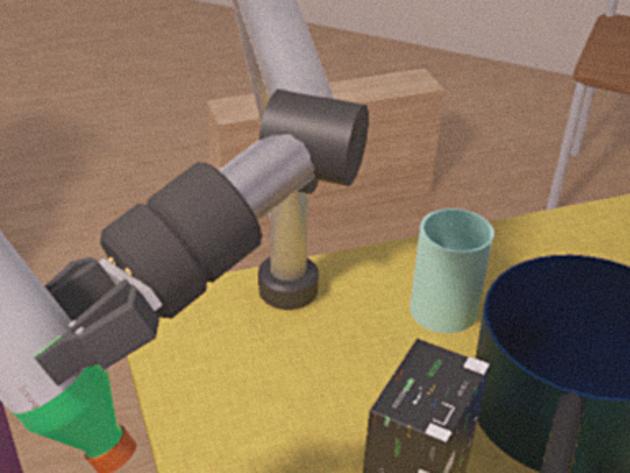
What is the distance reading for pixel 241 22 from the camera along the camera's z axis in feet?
2.471

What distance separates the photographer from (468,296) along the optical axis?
3.185ft

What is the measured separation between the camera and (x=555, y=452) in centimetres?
70.5

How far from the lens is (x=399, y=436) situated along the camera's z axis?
67.1cm

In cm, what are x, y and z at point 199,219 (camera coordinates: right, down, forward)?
(-6.7, -1.0, 52.9)

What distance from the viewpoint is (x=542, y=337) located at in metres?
0.991

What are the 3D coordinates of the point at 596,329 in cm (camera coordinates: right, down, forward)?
(29.8, 9.9, 97.0)

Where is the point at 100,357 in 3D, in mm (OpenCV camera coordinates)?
(-116, 65, 485)

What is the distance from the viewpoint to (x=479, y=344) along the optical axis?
870 millimetres

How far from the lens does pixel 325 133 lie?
0.562 meters

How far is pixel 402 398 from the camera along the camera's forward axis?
0.682 metres

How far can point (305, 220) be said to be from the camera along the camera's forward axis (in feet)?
3.192
